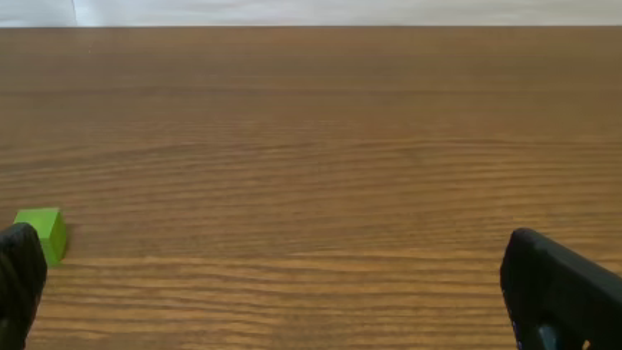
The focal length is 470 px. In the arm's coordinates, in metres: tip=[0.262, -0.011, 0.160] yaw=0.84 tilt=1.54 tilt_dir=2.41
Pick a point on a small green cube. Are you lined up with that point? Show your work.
Small green cube: at (45, 218)
Where the gripper would land if lowered straight down: below the picture
Gap right in the picture: about -0.147 m
Gap up in the picture: about 0.152 m
Picture right, in the arm's axes = (cos(yaw), sin(yaw)) = (cos(0.84), sin(0.84)) = (0.667, 0.745)
Picture up, in the arm's axes = (-sin(yaw), cos(yaw)) = (-0.745, 0.667)
Move = gap right * picture right + gap up * picture up = -0.147 * (0.667, 0.745) + 0.152 * (-0.745, 0.667) = (-0.211, -0.008) m
Target = tip + move = (0.262, -0.011) + (-0.211, -0.008) = (0.051, -0.019) m
Length of the move = sqrt((-0.211)^2 + (-0.008)^2) = 0.211 m
Lined up (within 0.02 m)? 0.211 >= 0.02, so no
